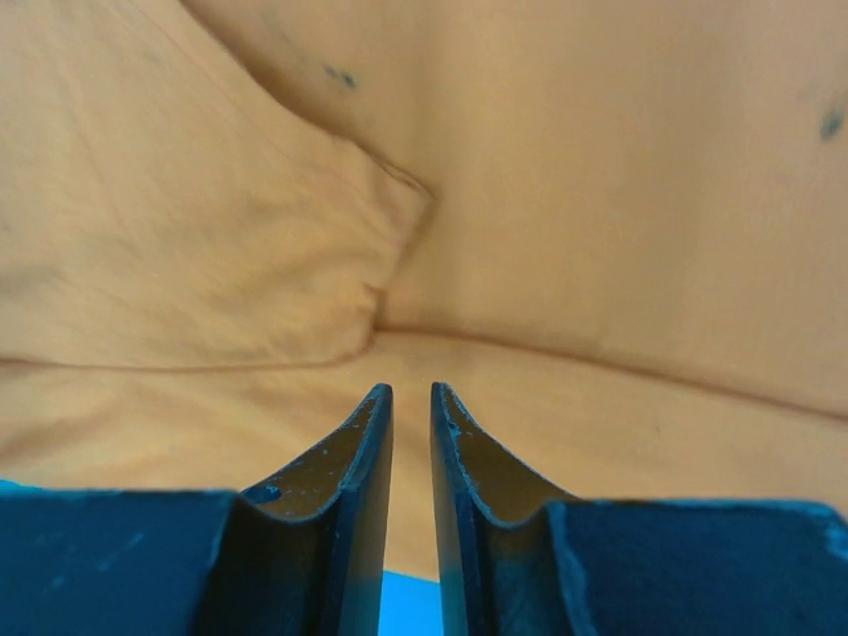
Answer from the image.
Question: Is the gripper lined up with the fabric @ (x=187, y=225) to within 33 mm? Answer yes or no.
Answer: no

Question: How far does the arm still need to advance before the fingertips are even with the fabric @ (x=187, y=225)? Report lengths in millimetres. Roughly is fine.
Answer: about 68 mm

